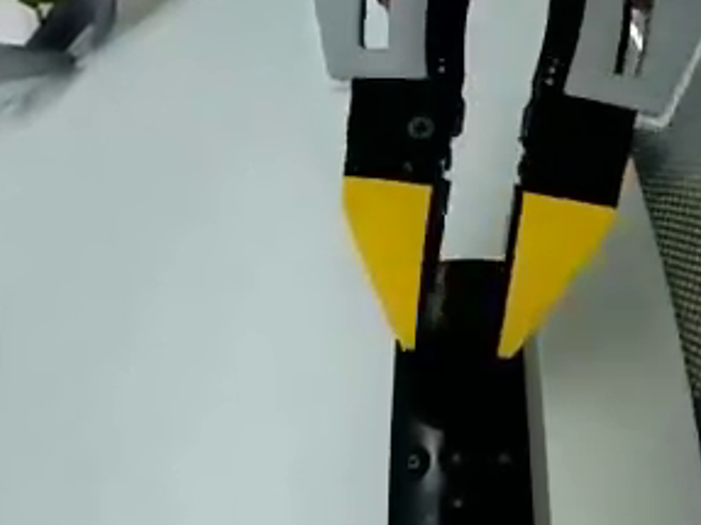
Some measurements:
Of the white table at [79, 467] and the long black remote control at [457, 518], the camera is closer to the long black remote control.
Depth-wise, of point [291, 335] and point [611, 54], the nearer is point [611, 54].
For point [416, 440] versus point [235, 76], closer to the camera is point [416, 440].
